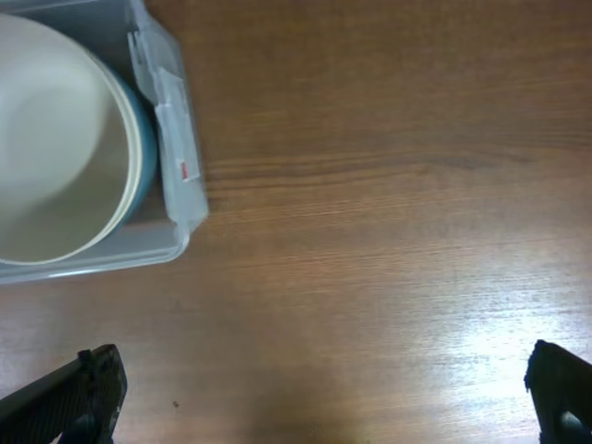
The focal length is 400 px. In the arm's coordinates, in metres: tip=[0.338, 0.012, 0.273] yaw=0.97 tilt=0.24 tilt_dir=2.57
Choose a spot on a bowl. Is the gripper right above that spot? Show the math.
Bowl: pixel (42, 143)
Spot straight below the gripper: (321, 202)
Gap right in the image ≈ -0.242 m
Gap up in the image ≈ 0.054 m
Image right, in the arm's axes = (cos(yaw), sin(yaw)) = (cos(0.97), sin(0.97)) = (0.565, 0.825)
Image up, in the arm's axes = (-sin(yaw), cos(yaw)) = (-0.825, 0.565)
Move = gap right × image right + gap up × image up = -0.242 × (0.565, 0.825) + 0.054 × (-0.825, 0.565) = (-0.181, -0.169) m
New position = tip + move = (0.338, 0.012) + (-0.181, -0.169) = (0.157, -0.157) m
Distance to move = √((-0.181)² + (-0.169)²) = 0.248 m
Lined up (within 0.02 m)? 0.248 ≥ 0.02, so no
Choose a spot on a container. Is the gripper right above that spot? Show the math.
Container: pixel (111, 25)
Spot straight below the gripper: (321, 202)
Gap right in the image ≈ -0.169 m
Gap up in the image ≈ 0.147 m
Image right, in the arm's axes = (cos(yaw), sin(yaw)) = (cos(0.97), sin(0.97)) = (0.565, 0.825)
Image up, in the arm's axes = (-sin(yaw), cos(yaw)) = (-0.825, 0.565)
Move = gap right × image right + gap up × image up = -0.169 × (0.565, 0.825) + 0.147 × (-0.825, 0.565) = (-0.217, -0.056) m
New position = tip + move = (0.338, 0.012) + (-0.217, -0.056) = (0.121, -0.044) m
Distance to move = √((-0.217)² + (-0.056)²) = 0.224 m
Lined up (within 0.02 m)? 0.224 ≥ 0.02, so no
